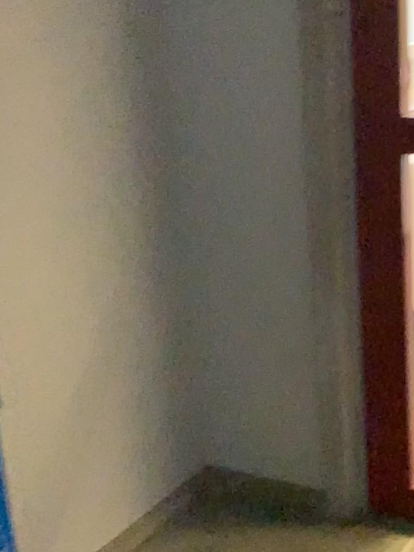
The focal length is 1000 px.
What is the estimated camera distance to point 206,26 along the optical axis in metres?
2.56

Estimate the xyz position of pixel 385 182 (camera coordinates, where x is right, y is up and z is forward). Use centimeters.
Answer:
(43, 23, 242)

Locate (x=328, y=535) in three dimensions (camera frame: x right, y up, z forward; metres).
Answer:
(0.33, -0.70, 2.72)

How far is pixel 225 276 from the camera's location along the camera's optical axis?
2757 millimetres

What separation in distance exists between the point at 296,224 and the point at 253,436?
25.5 inches

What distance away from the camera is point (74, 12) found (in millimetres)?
2395

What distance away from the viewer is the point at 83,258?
250cm

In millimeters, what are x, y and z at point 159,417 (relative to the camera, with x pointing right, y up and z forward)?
(-135, -402, 2842)

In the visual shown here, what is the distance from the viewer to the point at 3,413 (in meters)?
2.29

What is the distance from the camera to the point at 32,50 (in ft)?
7.47

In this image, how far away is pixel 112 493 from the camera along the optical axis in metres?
2.68

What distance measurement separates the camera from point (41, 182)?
2.34 meters

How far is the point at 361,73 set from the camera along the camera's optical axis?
94.3 inches
